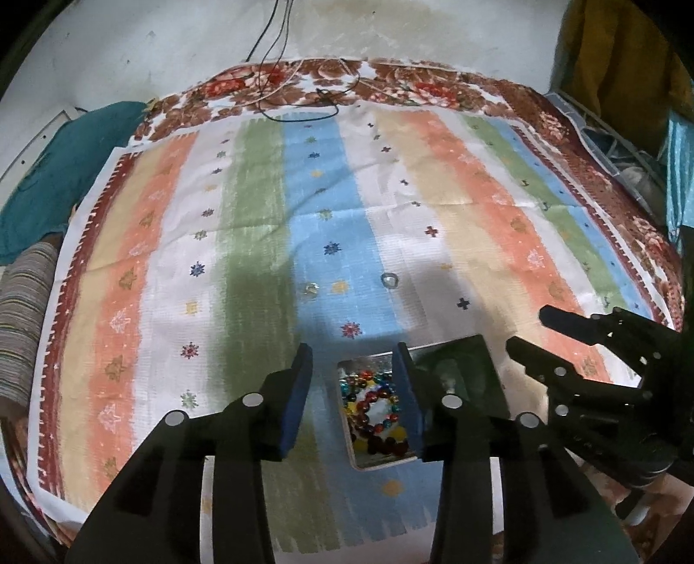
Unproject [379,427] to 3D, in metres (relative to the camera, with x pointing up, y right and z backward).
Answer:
(-0.135, 0.027, -0.231)

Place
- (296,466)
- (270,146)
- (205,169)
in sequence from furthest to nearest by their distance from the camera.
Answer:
1. (270,146)
2. (205,169)
3. (296,466)

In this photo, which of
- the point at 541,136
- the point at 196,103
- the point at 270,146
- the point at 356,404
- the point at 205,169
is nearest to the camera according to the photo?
the point at 356,404

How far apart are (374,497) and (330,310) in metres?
0.207

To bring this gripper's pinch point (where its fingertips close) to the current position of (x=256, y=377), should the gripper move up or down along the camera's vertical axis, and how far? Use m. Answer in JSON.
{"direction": "down", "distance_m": 0.058}

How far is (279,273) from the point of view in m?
0.322

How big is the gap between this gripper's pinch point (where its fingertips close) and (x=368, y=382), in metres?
0.141

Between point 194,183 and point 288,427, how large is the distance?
1.609ft

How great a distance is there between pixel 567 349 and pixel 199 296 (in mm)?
506

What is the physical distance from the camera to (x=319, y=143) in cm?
48.0

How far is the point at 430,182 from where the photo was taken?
431mm

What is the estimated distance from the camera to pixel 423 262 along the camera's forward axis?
1.116 ft

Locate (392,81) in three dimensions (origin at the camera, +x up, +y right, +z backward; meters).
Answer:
(0.653, 0.129, -0.661)

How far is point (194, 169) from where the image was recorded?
43.0cm

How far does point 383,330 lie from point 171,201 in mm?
423

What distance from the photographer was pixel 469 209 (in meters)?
0.402

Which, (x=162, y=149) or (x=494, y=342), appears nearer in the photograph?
(x=494, y=342)

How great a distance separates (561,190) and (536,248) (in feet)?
1.048

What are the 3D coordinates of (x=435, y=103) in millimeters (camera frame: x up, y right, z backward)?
(566, 259, -653)

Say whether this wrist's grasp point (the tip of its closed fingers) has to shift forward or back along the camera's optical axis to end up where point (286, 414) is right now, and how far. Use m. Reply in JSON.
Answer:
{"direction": "back", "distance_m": 0.055}

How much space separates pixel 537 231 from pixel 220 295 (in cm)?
52.6

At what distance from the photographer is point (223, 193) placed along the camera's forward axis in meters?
0.395

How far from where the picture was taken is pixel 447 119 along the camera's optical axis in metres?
0.603

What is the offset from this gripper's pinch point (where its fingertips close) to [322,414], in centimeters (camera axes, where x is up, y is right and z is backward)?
(-8.9, -2.8, -10.5)

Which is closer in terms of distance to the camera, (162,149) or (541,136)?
(162,149)

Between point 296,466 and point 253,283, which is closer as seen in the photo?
point 296,466

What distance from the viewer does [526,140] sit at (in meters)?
0.634
